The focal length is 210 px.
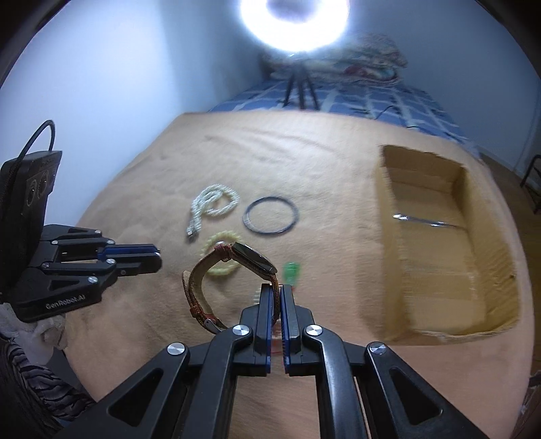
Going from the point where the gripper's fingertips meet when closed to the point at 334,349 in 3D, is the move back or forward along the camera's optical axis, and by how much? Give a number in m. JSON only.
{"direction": "back", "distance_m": 0.064}

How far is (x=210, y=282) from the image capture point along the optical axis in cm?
22.6

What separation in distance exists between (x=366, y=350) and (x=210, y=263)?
9.6cm

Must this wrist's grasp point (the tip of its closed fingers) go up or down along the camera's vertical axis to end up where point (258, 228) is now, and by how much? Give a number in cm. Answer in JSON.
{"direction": "up", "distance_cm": 4.4}

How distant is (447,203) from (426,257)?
0.13 meters

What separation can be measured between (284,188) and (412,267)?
0.21m

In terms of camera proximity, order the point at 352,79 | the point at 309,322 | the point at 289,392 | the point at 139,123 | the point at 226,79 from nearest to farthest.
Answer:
the point at 309,322 < the point at 289,392 < the point at 139,123 < the point at 226,79 < the point at 352,79

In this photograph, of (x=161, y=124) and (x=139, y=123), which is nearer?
(x=139, y=123)

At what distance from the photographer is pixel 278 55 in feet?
2.60

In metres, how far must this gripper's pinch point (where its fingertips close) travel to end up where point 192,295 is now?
0.05

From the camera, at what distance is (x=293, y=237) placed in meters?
0.25

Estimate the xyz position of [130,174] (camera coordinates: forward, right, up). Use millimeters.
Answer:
(426, -362, 155)

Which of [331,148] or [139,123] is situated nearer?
[331,148]

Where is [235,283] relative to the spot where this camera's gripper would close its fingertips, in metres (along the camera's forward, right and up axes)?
(0.093, -0.040, -0.017)

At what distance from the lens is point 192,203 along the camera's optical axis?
0.993 feet

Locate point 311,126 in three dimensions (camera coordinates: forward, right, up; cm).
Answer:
(43.6, 9.3, 25.5)

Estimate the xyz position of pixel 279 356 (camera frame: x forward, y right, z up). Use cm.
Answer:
(17.0, 0.7, -11.3)

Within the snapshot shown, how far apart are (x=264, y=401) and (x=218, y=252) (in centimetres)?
14.4

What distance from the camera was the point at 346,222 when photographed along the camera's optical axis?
0.833 ft

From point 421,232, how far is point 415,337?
0.515 ft

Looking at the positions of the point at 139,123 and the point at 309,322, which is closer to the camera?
the point at 309,322

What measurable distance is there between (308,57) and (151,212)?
104.8cm

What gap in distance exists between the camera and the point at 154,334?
0.628 ft

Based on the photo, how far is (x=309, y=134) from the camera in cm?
41.1

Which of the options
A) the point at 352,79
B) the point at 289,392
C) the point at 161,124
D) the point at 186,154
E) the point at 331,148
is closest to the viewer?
the point at 289,392

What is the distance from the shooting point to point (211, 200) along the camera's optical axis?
0.31 m

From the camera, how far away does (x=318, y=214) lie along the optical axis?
26.7 centimetres
